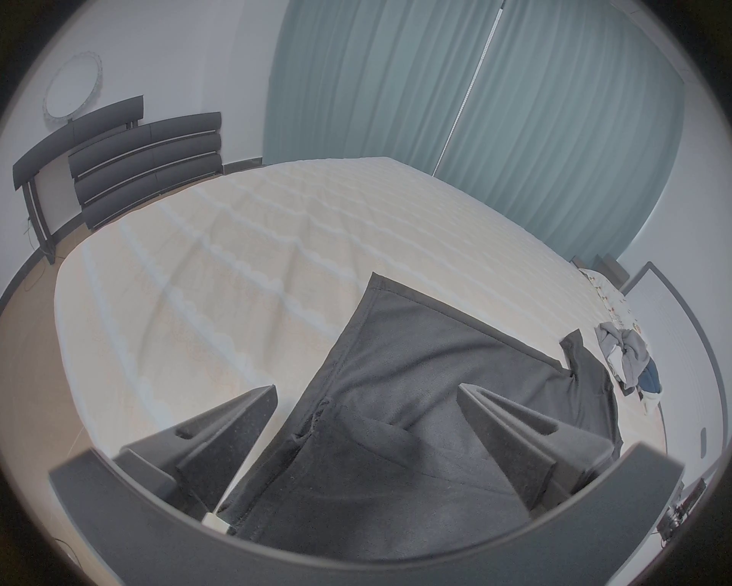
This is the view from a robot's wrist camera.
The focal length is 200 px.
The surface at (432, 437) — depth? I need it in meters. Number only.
0.138
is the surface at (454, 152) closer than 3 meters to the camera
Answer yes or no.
yes
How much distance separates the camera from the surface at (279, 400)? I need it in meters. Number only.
0.133
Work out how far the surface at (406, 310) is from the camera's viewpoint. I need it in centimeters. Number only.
22.7
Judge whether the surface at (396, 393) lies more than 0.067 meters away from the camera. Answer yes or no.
yes
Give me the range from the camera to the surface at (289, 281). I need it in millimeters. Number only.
213
